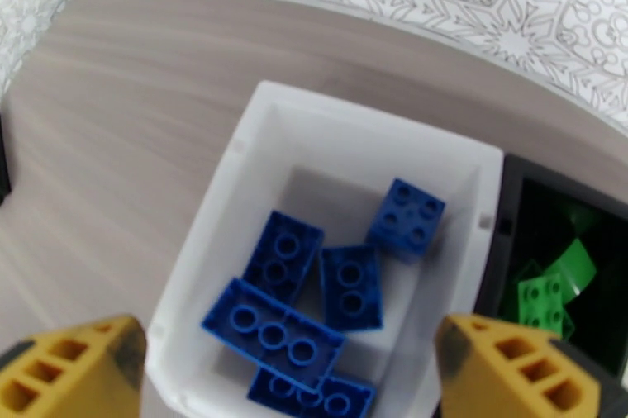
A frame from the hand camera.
Question: What's the left-right separation from the fingertips to the green lego at pixel <539, 295>? Round it.
Answer: 13 centimeters right.

Question: Q: how far are the fingertips from the blue brick at pixel <264, 330>? Round it.
Answer: 6 centimeters.

Question: What is the Euclidean distance from the gripper fingertips to the black bin at pixel <535, 226>? Round it.
Answer: 15 centimeters.

Question: Along the gripper's pointing direction, would the green lego at pixel <539, 295> lie beyond a 1 centimeter advance?
Answer: Yes.

